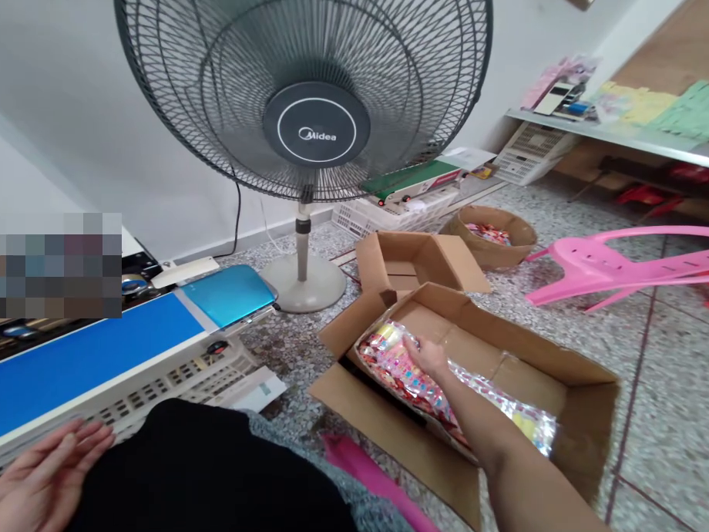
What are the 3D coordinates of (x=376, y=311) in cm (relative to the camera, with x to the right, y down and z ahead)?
(6.1, 17.0, 69.7)

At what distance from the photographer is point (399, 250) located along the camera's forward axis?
1105mm

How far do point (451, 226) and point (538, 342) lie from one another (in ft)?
2.676

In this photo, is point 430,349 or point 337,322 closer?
point 430,349

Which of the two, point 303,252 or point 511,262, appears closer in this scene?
point 303,252

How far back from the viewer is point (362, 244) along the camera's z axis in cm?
100.1

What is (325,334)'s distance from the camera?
581 mm

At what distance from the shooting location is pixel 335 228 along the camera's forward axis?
1.379m

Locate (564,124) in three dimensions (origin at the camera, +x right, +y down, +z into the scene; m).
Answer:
(1.422, -1.273, 1.690)

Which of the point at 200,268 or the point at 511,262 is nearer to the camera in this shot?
the point at 200,268

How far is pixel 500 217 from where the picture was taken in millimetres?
1349

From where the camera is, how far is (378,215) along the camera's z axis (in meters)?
1.117

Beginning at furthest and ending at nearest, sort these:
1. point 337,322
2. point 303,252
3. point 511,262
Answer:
point 511,262
point 303,252
point 337,322

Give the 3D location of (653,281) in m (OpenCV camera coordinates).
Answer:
(1.251, 0.083, 1.087)

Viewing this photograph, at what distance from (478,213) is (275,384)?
136.5 centimetres

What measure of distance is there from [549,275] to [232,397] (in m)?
1.652

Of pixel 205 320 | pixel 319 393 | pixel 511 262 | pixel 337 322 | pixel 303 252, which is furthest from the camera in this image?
pixel 511 262

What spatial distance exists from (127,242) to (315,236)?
90.8 cm

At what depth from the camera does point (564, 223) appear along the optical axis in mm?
1892

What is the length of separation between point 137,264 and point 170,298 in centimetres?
10.5

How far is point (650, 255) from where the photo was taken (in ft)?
6.019

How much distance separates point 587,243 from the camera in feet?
4.008

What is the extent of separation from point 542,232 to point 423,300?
1547 millimetres
